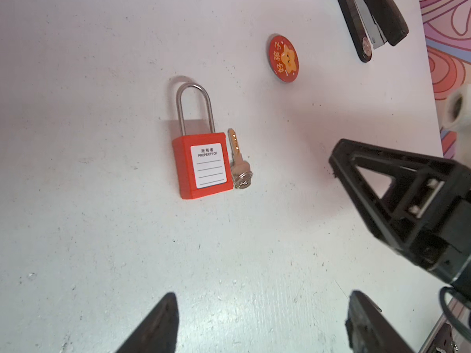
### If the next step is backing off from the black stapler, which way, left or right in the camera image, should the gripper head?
left

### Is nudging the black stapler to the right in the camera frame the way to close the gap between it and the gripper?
no

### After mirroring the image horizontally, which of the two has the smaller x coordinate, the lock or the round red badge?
the round red badge

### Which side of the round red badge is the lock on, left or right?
left

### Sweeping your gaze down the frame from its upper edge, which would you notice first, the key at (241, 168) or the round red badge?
the round red badge

